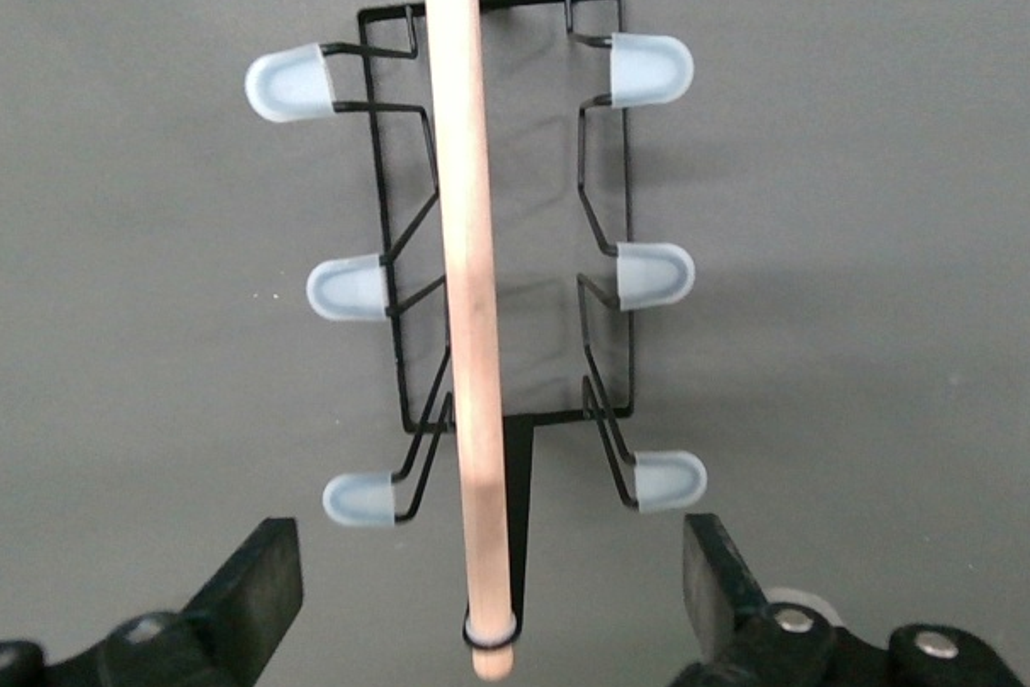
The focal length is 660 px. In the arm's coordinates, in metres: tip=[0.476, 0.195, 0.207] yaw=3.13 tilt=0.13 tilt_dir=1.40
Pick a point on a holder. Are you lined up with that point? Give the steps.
Holder: at (622, 201)
Where the gripper would land: (505, 481)
Gap right in the image ≈ 0.053 m
Gap up in the image ≈ 0.076 m
Image right, in the arm's axes = (cos(yaw), sin(yaw)) = (cos(3.13), sin(3.13)) = (-1.000, 0.012)
Image up, in the arm's axes = (-sin(yaw), cos(yaw)) = (-0.012, -1.000)
Move = gap right * image right + gap up * image up = 0.053 * (-1.000, 0.012) + 0.076 * (-0.012, -1.000) = (-0.054, -0.075) m
Goal = tip + move = (0.476, 0.195) + (-0.054, -0.075) = (0.422, 0.120) m
Distance to move = sqrt((-0.054)^2 + (-0.075)^2) = 0.092 m
Lined up (within 0.02 m)? 0.092 >= 0.02, so no
